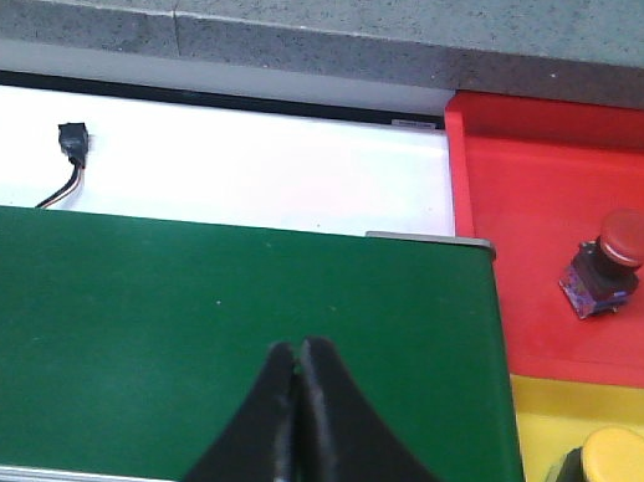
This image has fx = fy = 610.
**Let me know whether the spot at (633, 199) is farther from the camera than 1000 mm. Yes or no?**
No

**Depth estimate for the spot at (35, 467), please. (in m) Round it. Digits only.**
0.28

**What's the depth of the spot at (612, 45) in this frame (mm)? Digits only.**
461

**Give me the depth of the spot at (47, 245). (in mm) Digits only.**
348

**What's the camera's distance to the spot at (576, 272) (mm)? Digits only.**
423

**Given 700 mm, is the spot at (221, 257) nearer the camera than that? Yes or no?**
Yes

